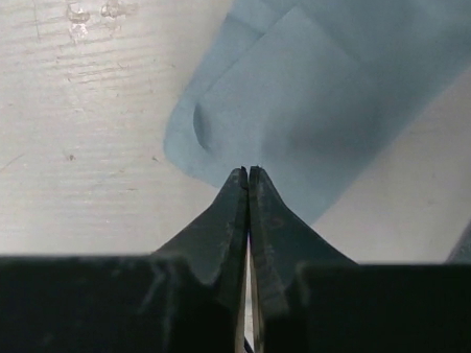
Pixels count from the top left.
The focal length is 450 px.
How far ahead along the tool axis is the light blue cloth at <357, 27> from the TCP? (in cm) 4.0
Lateral offset, tool tip to the light blue cloth at <357, 27>? (in cm) Positive means right. +3.7
